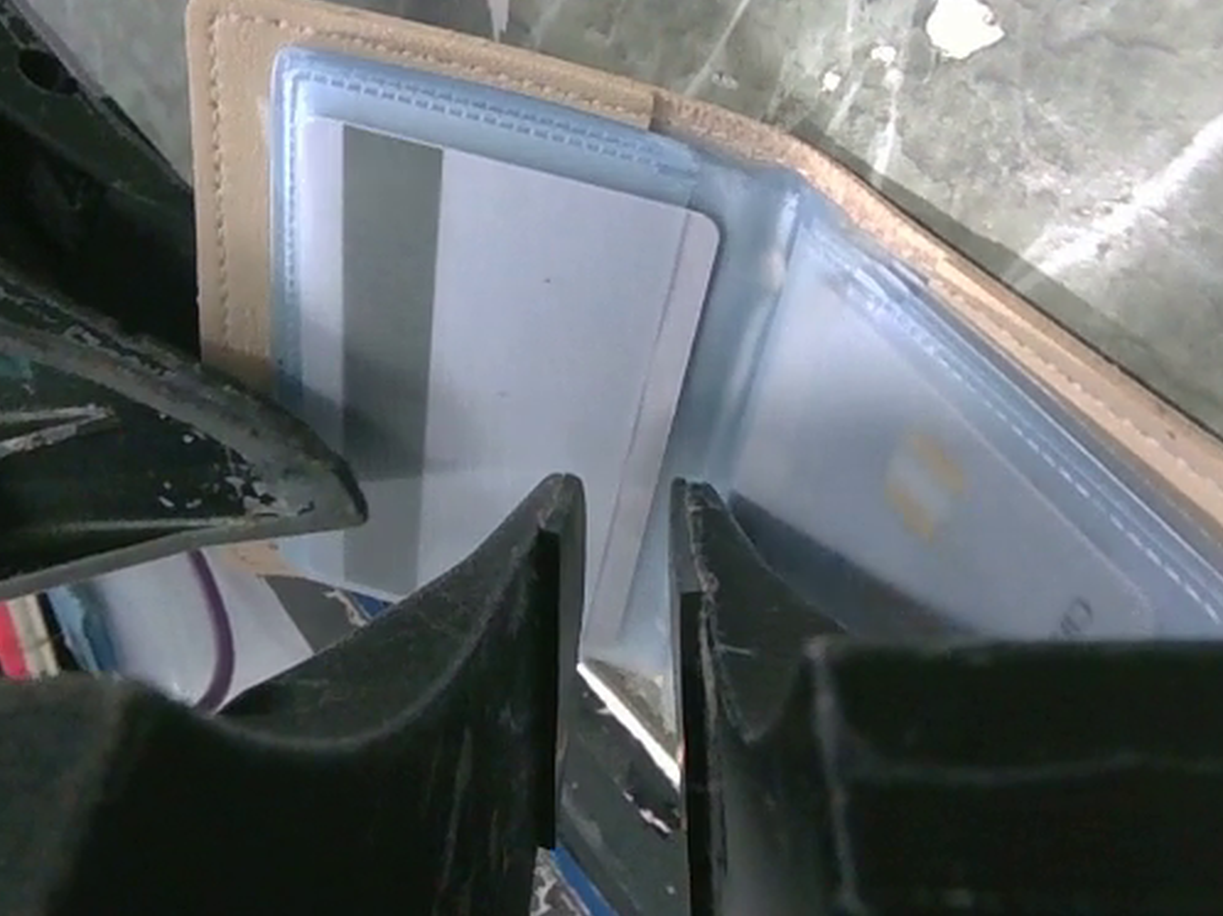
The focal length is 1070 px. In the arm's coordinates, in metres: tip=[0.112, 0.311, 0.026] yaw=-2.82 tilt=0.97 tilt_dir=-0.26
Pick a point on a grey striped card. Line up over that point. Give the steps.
Grey striped card: pixel (553, 352)
Going straight down, the gripper lands at: (649, 495)
Gap right in the image ≈ -0.010 m
Gap up in the image ≈ 0.020 m
Image right, in the arm's axes = (cos(yaw), sin(yaw)) = (cos(-2.82), sin(-2.82)) = (-0.949, -0.316)
Image up, in the arm's axes = (-sin(yaw), cos(yaw)) = (0.316, -0.949)
Move = gap right * image right + gap up * image up = -0.010 * (-0.949, -0.316) + 0.020 * (0.316, -0.949) = (0.016, -0.016) m
Target = tip + move = (0.112, 0.311) + (0.016, -0.016) = (0.128, 0.295) m
Distance to move = sqrt(0.016^2 + (-0.016)^2) = 0.023 m
Lined up before moving (within 0.02 m)? 0.023 >= 0.02, so no
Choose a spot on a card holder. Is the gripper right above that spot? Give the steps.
Card holder: pixel (234, 155)
Going straight down, the gripper lands at: (649, 495)
Gap right in the image ≈ -0.035 m
Gap up in the image ≈ 0.047 m
Image right, in the arm's axes = (cos(yaw), sin(yaw)) = (cos(-2.82), sin(-2.82)) = (-0.949, -0.316)
Image up, in the arm's axes = (-sin(yaw), cos(yaw)) = (0.316, -0.949)
Move = gap right * image right + gap up * image up = -0.035 * (-0.949, -0.316) + 0.047 * (0.316, -0.949) = (0.048, -0.034) m
Target = tip + move = (0.112, 0.311) + (0.048, -0.034) = (0.160, 0.277) m
Distance to move = sqrt(0.048^2 + (-0.034)^2) = 0.059 m
Lined up (within 0.02 m)? 0.059 >= 0.02, so no
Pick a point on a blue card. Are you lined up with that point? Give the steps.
Blue card: pixel (934, 487)
Going straight down, the gripper lands at: (649, 495)
Gap right in the image ≈ 0.041 m
Gap up in the image ≈ 0.016 m
Image right, in the arm's axes = (cos(yaw), sin(yaw)) = (cos(-2.82), sin(-2.82)) = (-0.949, -0.316)
Image up, in the arm's axes = (-sin(yaw), cos(yaw)) = (0.316, -0.949)
Move = gap right * image right + gap up * image up = 0.041 * (-0.949, -0.316) + 0.016 * (0.316, -0.949) = (-0.034, -0.028) m
Target = tip + move = (0.112, 0.311) + (-0.034, -0.028) = (0.078, 0.283) m
Distance to move = sqrt((-0.034)^2 + (-0.028)^2) = 0.044 m
Lined up (within 0.02 m)? 0.044 >= 0.02, so no
